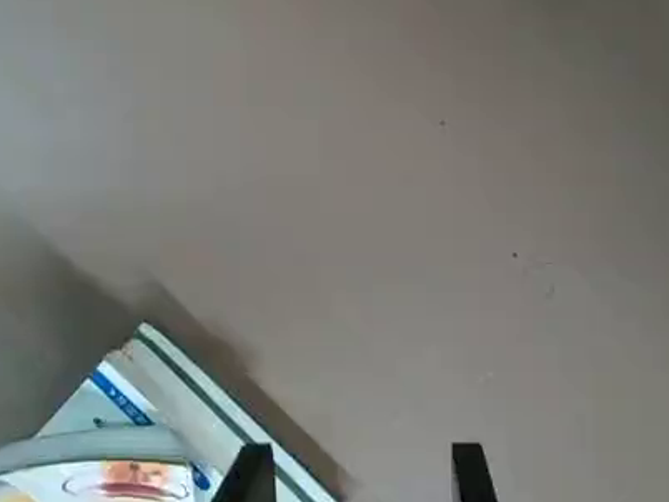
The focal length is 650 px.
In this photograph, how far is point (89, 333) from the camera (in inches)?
16.84

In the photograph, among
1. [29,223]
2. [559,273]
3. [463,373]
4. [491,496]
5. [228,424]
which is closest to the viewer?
[491,496]

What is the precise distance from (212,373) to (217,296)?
0.050 m

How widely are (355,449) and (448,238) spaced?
0.470ft

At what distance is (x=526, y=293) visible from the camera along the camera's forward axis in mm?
346

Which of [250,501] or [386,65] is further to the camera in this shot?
[386,65]

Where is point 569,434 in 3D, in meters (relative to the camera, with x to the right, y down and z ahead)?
(0.134, 0.105, 0.355)

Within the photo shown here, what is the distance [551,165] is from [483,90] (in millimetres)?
53

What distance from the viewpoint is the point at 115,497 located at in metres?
0.375

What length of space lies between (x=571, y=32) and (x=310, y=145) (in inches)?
5.95

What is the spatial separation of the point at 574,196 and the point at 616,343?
0.276 feet

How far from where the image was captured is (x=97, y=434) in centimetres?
38.1

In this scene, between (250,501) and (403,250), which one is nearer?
(250,501)

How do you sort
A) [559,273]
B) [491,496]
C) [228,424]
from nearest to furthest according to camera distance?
[491,496] < [559,273] < [228,424]

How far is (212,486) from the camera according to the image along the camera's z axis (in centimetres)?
36.6

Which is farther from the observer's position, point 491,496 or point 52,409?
point 52,409

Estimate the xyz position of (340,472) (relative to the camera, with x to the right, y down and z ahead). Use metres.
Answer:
(0.004, 0.137, 0.399)

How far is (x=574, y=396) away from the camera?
35.0cm

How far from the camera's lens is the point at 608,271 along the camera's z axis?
1.089ft

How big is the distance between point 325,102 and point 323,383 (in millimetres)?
165

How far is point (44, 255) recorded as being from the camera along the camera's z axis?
0.425 m

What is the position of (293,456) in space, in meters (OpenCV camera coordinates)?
(-0.024, 0.127, 0.405)

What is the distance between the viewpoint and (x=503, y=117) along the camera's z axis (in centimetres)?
33.2
